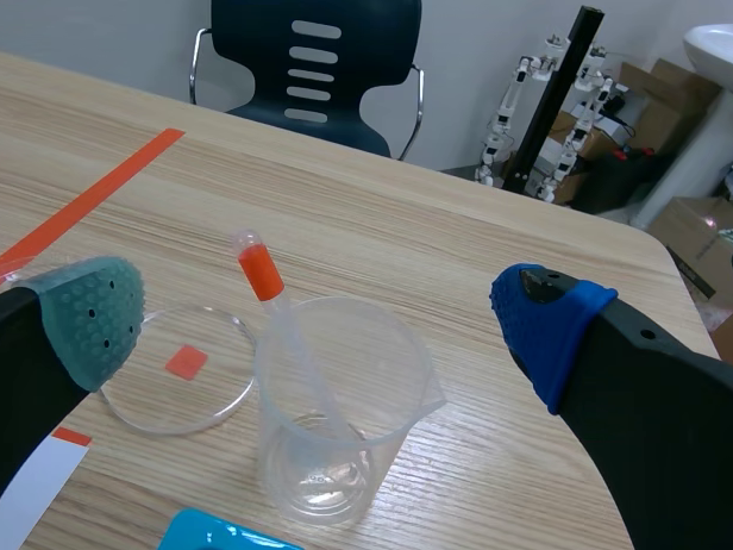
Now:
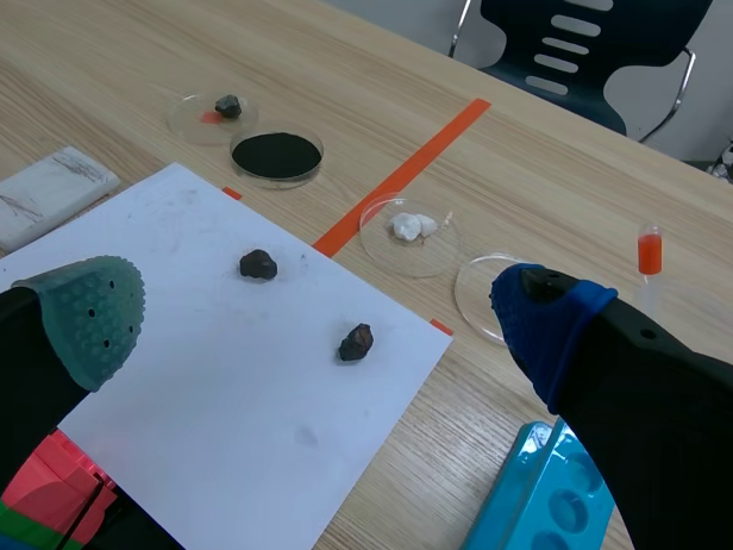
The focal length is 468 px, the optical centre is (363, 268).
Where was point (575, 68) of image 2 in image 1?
[327, 96]
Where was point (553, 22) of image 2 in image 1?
[292, 53]
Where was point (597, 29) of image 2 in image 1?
[335, 56]
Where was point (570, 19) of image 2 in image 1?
[307, 49]
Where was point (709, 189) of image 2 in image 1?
[429, 184]
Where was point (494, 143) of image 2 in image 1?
[184, 174]
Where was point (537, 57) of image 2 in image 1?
[289, 90]
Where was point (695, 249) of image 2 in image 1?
[418, 248]
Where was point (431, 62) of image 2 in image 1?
[111, 96]
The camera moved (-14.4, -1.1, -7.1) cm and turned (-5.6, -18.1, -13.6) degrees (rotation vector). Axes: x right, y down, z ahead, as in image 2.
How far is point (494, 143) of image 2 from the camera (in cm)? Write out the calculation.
Same point in image 1: (184, 174)
Lens distortion: small
Without the rotation = (184, 174) rotated by (5.6, 18.1, 13.6) degrees = (367, 111)
Parallax in x = 367 - 494 = -127 px
Pixels from centre = 367 - 363 = 4 px
Depth = (focal length * move right - pixels from centre * move ahead) / parallax = (468 * (-14.4) - 4 * (-7.1)) / (-127) = (-6739.2 - (-28.4)) / (-127) = -6710.8 / (-127) = 52.8 cm
